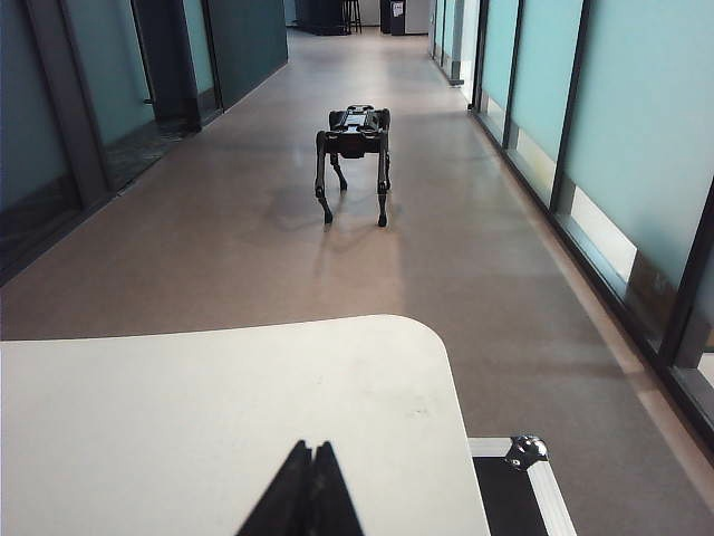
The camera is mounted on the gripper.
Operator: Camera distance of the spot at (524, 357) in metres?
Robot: Depth: 1.54 m.
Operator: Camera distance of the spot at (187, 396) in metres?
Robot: Depth: 0.35 m.
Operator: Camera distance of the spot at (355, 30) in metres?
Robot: Depth: 6.72 m.
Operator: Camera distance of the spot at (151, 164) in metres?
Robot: Depth: 3.33 m.
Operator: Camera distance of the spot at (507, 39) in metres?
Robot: Depth: 3.04 m.
